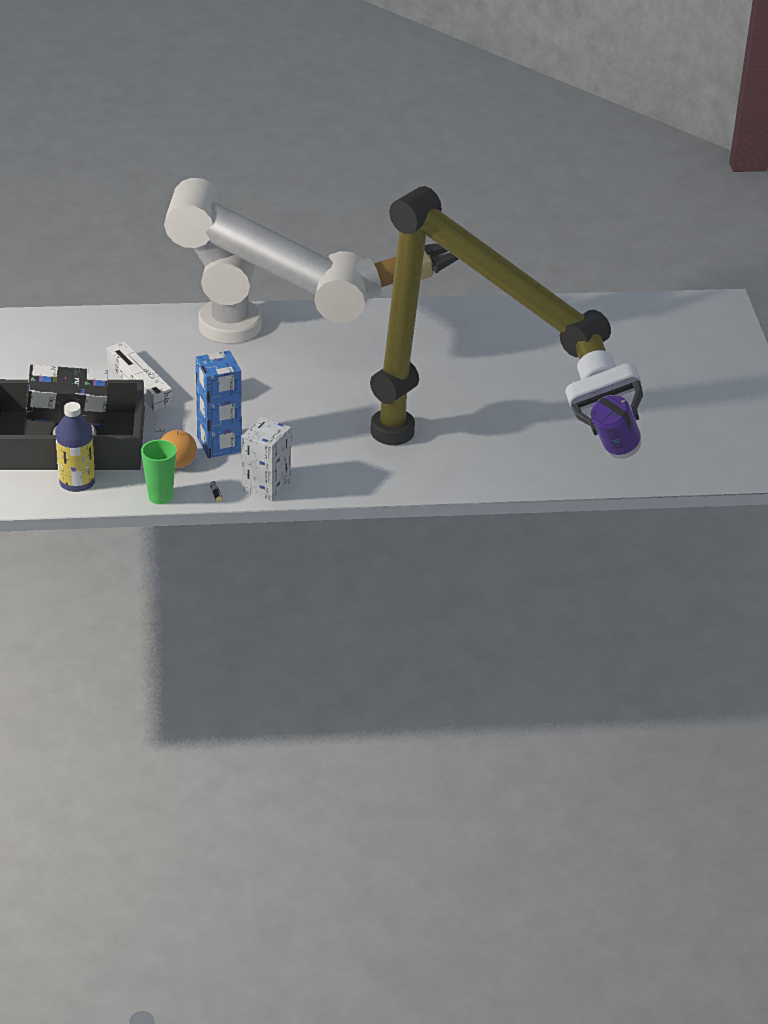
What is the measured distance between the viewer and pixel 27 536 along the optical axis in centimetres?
521.9

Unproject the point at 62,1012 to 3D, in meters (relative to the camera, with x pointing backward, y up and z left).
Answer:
(-4.137, -0.920, 0.591)

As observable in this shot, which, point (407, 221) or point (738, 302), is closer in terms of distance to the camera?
point (407, 221)

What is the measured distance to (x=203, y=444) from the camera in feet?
14.581

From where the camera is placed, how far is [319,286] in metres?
4.511

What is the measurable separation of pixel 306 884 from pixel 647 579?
4.006 ft

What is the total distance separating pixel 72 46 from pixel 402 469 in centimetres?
324.0

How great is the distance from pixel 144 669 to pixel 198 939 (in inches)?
30.49

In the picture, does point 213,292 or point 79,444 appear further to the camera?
point 213,292

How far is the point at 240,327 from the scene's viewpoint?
473.7 centimetres

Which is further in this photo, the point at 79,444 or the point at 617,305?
the point at 617,305

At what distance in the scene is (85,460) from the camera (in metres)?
4.298

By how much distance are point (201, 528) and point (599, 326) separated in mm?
1401

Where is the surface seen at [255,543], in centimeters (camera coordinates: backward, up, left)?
(-522.6, -7.3, 29.9)

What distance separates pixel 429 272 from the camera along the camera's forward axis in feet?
14.991

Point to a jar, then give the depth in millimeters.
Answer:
[616,426], 4027 millimeters

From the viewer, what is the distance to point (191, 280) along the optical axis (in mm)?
6103

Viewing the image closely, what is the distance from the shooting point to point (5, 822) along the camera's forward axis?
4.506 meters
